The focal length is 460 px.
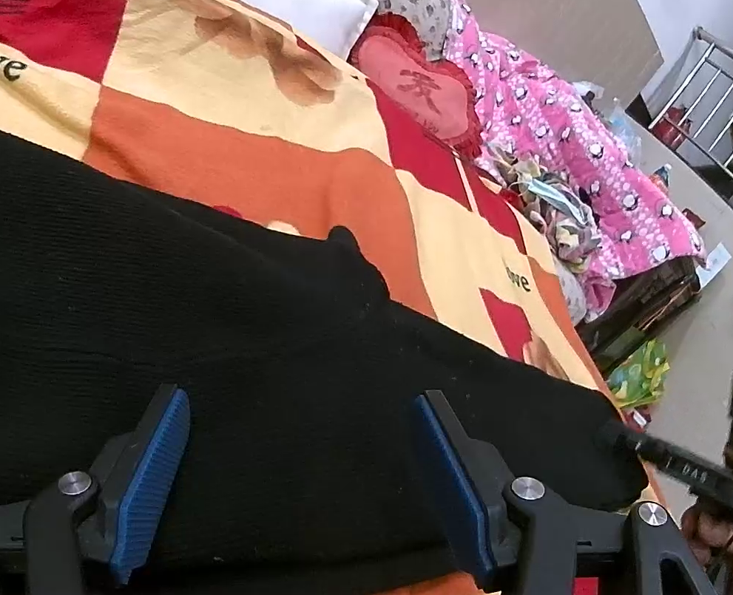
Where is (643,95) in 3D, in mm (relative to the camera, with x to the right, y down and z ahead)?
(1625, -1108, 2059)

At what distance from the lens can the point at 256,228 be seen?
0.19 metres

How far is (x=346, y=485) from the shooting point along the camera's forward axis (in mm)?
134

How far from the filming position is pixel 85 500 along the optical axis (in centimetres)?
6.4

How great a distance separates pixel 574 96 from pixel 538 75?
170 millimetres

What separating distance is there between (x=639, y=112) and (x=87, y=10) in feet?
8.83

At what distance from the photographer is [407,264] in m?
0.32

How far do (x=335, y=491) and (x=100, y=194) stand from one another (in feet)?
0.38

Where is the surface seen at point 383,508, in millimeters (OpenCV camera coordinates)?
(7, 68, 137)

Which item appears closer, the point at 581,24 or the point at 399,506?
the point at 399,506

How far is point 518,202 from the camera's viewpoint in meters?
0.89

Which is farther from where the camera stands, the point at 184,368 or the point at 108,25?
the point at 108,25

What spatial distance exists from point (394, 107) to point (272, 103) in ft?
0.51

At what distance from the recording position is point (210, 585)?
9.1cm

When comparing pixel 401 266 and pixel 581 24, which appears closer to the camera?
pixel 401 266

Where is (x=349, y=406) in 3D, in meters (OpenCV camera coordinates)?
(-0.005, 0.038, 0.155)

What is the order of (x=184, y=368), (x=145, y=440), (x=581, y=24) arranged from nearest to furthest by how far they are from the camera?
(x=145, y=440), (x=184, y=368), (x=581, y=24)

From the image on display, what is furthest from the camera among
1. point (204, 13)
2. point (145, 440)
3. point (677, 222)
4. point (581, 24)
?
point (581, 24)

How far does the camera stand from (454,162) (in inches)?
19.37

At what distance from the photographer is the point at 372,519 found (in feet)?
0.43

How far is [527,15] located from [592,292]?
1114 millimetres

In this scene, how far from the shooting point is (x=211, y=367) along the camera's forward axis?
0.420 feet

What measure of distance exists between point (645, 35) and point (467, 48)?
1.47m
